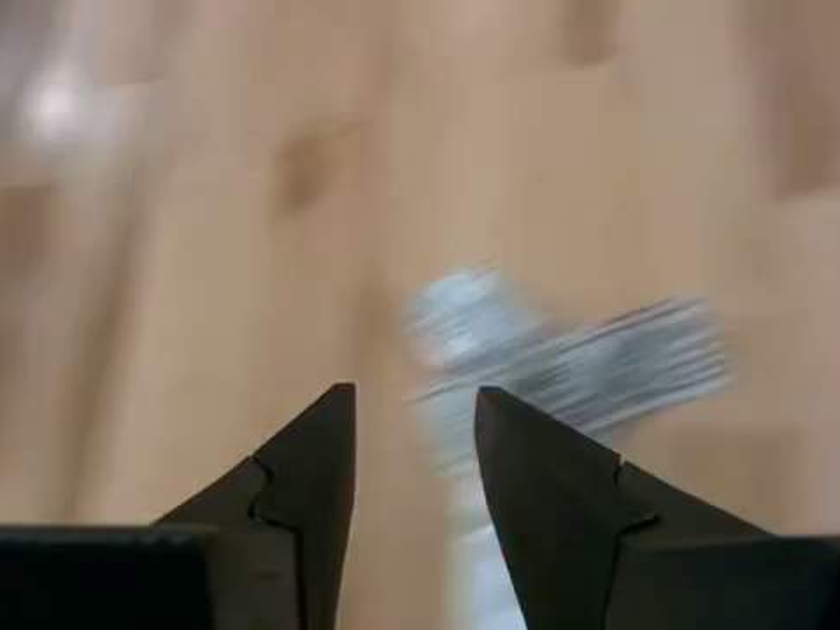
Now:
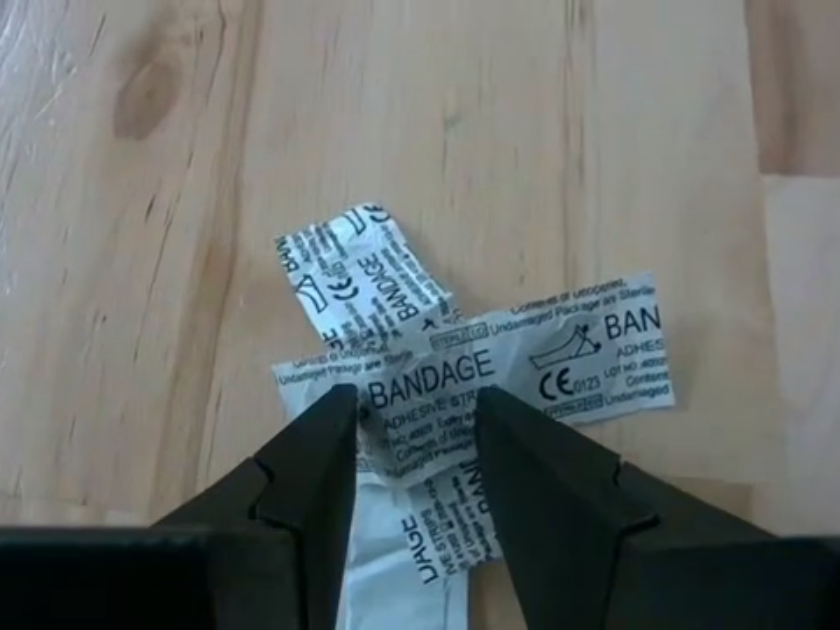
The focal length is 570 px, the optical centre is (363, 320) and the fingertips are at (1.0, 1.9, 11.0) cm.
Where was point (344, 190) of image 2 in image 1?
[461, 247]
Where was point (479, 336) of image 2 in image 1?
[560, 352]
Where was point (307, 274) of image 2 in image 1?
[433, 319]
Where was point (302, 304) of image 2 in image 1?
[430, 341]
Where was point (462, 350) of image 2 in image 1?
[548, 364]
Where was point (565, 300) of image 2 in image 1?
[632, 315]
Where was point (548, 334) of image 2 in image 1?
[614, 345]
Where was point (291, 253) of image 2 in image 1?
[421, 303]
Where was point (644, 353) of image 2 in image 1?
[691, 352]
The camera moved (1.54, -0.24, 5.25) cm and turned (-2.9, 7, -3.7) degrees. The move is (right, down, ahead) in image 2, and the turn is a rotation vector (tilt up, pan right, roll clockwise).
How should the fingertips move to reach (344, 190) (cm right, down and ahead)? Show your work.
Match in image 1: (461, 247)
Lens distortion: small
Corrected for the turn = (461, 247) rotated by (2.9, -7, 3.7) degrees = (396, 223)
Shift in x = 396 − 344 = 52 px
Pixels from centre = 396 − 363 = 33 px
Depth = (focal length × move right − pixels from centre × move ahead) ÷ shift = (570 × 1.54 − 33 × 5.25) ÷ 52 = (877.8 − 173.25) ÷ 52 = 704.55 ÷ 52 = 13.5 cm
Right of the camera = (x − centre x) × depth ÷ focal length = (344 − 363) × 13.5 ÷ 570 = -0.5 cm
Down from the camera = (y − centre y) × depth ÷ focal length = (190 − 320) × 13.5 ÷ 570 = -3.1 cm
Offset = (right, down, depth) − fingertips = (-0.5, -3.1, 13.5) − (1.0, 1.9, 11.0) = (-1.5, -5.0, 2.5) cm
Between the fingers? no
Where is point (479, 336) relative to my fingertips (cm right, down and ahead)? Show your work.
Match in image 1: (560, 352)
Lens distortion: small, but the parallax is too slight for a reliable depth
Depth by eye ≈ 11.0 cm
Right of the camera = (x − centre x) × depth ÷ focal length = (479 − 363) × 11.0 ÷ 570 = 2.2 cm
Down from the camera = (y − centre y) × depth ÷ focal length = (336 − 320) × 11.0 ÷ 570 = 0.3 cm
Offset = (right, down, depth) − fingertips = (2.2, 0.3, 11.0) − (1.0, 1.9, 11.0) = (1.2, -1.6, 0.0) cm
Between the fingers? maybe
